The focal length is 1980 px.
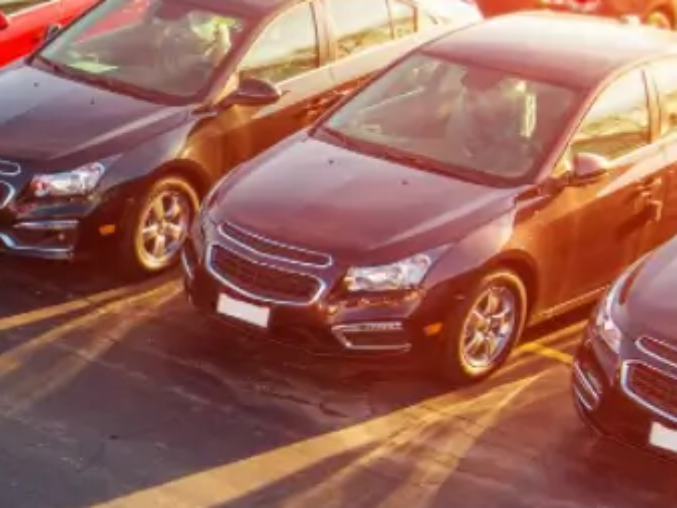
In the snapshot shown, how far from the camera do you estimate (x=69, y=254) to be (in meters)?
11.5

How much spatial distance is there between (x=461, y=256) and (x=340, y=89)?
2.50 m

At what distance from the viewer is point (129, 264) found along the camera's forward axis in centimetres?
1175

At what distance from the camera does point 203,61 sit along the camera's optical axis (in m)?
12.2

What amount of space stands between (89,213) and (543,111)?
2.59 m

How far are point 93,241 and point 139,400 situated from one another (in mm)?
1617

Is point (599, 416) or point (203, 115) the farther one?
point (203, 115)

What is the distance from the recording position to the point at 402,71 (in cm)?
1166

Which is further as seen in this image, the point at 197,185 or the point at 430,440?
the point at 197,185

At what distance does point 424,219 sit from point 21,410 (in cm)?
232

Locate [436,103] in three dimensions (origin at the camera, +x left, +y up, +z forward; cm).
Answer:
(-53, 84, 1137)

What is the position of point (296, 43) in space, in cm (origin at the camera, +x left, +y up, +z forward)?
(27, 131, 1250)

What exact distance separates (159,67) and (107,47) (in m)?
0.43

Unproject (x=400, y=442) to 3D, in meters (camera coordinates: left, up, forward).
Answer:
(-0.31, -0.94, 10.07)

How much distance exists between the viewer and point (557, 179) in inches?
429

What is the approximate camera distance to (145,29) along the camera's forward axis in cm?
1250

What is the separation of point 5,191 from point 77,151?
1.58 ft

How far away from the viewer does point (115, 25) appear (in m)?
12.6

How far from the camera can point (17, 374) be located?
10.4 meters

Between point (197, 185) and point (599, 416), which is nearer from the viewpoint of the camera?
point (599, 416)

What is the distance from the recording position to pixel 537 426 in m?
10.4
